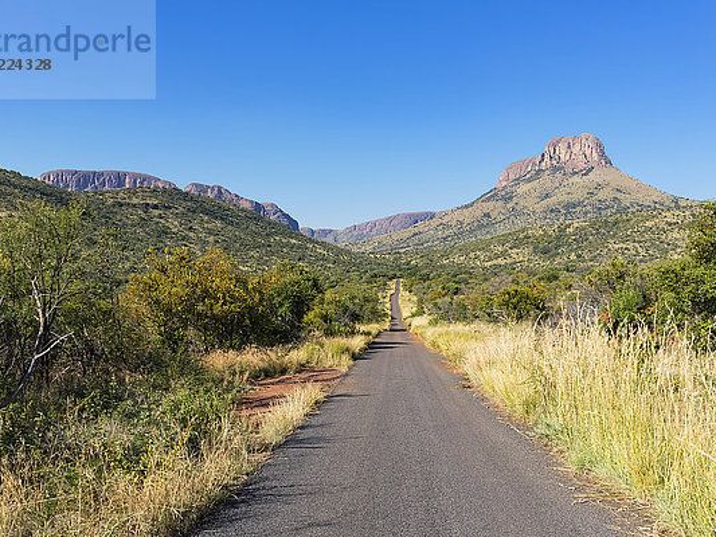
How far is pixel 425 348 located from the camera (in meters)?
26.1

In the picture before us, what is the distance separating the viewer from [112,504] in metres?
3.89

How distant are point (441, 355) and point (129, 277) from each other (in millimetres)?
14604

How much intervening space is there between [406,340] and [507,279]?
73.6ft

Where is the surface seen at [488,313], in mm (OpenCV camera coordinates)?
(10073, 3503, 33075)

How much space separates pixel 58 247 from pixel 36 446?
16.4 ft

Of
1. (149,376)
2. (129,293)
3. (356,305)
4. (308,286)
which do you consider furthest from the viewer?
(356,305)

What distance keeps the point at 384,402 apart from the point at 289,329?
14.3 meters

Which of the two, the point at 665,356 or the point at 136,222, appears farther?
the point at 136,222

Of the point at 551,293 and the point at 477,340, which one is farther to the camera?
the point at 551,293

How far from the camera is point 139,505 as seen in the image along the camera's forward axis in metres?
3.76

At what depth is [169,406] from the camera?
658 centimetres

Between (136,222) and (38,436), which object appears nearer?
(38,436)

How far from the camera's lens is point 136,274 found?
1563cm

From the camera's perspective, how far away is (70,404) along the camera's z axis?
299 inches

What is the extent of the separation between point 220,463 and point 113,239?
7.93m

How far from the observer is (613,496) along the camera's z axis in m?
4.47

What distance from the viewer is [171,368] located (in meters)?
10.8

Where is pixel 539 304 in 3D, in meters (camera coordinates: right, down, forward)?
(11.35, 2.25, 26.79)

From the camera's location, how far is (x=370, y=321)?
5053 centimetres

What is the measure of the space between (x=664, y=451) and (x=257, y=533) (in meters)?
4.07

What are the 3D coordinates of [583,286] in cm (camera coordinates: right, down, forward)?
(1474, 121, 2797)

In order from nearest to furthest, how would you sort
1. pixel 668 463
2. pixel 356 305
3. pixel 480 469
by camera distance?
pixel 668 463
pixel 480 469
pixel 356 305
